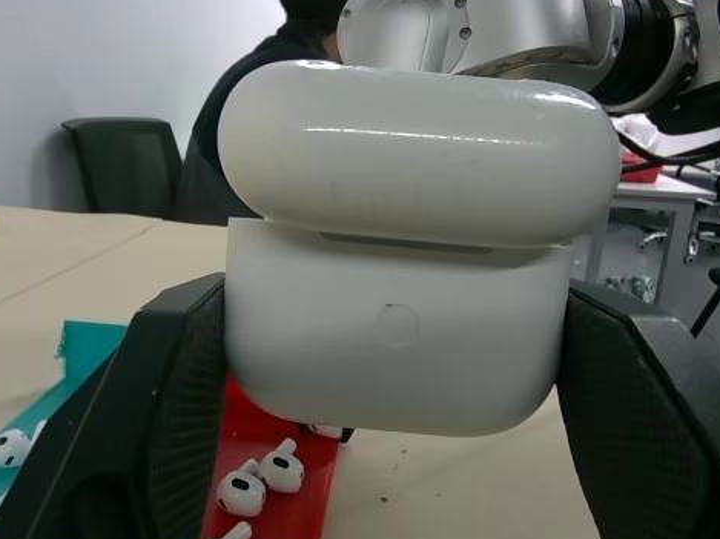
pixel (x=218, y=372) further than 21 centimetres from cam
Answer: Nope.
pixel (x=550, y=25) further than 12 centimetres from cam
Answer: Yep.
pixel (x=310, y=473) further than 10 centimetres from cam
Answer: Yep.
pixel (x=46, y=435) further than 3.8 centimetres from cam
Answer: Yep.
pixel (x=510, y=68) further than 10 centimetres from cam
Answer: Yep.
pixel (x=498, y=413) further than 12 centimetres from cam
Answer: Nope.
